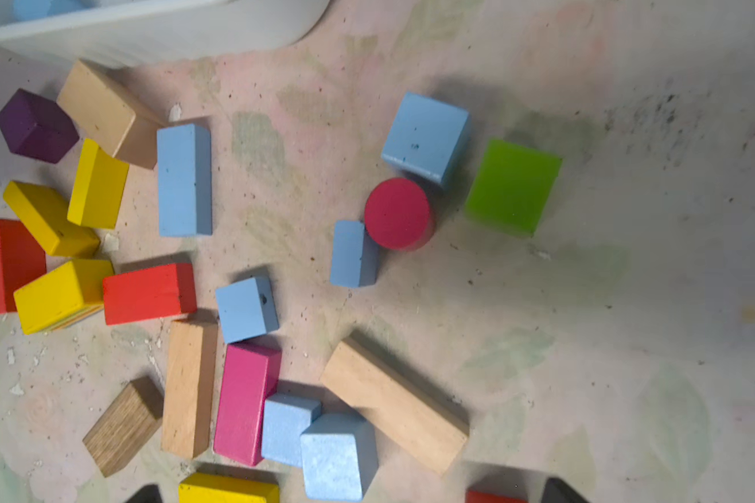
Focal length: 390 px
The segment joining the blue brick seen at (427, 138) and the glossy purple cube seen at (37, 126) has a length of 0.250 m.
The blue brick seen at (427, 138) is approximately 0.032 m in width.
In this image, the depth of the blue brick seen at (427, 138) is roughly 0.171 m.
